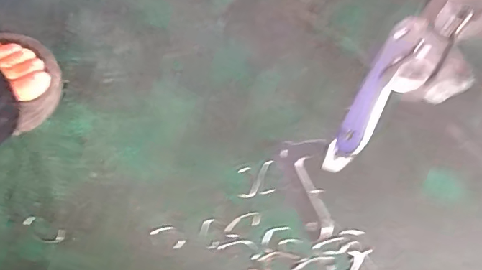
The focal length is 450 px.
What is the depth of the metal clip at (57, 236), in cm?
45.0
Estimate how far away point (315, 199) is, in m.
0.32
